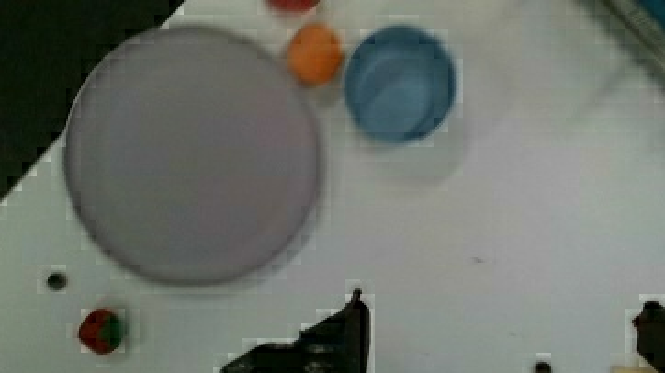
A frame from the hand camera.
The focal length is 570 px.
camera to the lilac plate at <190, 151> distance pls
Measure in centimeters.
53.3 centimetres
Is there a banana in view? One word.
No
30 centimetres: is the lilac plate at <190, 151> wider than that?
no
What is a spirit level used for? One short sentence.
It shows whether a surface is perfectly horizontal or vertical.
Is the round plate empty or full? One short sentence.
The plate is empty.
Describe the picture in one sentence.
A white table seen from above holds a large greyish-lilac plate, a blue cup, an orange round object and a small red and green object, with dark gripper parts at the bottom edge.
